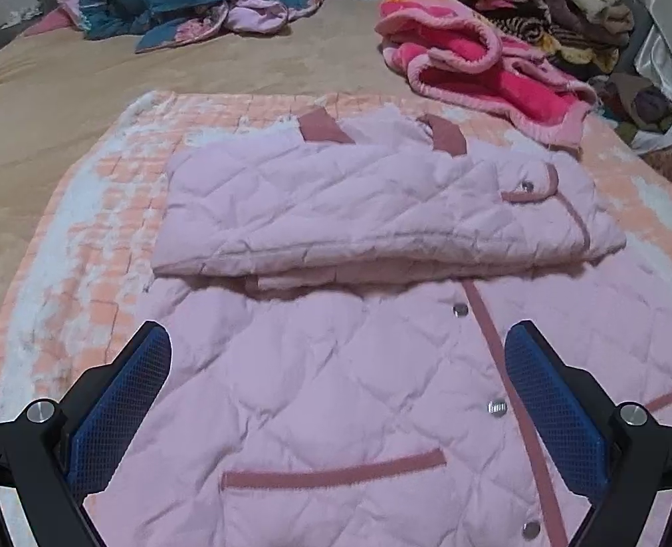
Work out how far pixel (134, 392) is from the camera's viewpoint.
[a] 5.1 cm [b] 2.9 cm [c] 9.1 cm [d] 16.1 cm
[c]
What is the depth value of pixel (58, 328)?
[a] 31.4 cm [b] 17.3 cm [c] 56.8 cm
[a]
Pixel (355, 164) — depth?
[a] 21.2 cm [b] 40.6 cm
[b]
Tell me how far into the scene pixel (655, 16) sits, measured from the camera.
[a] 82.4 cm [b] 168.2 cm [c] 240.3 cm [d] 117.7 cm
[d]
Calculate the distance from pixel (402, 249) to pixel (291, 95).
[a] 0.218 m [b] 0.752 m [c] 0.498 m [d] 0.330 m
[c]
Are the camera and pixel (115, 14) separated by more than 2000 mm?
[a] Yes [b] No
[b]
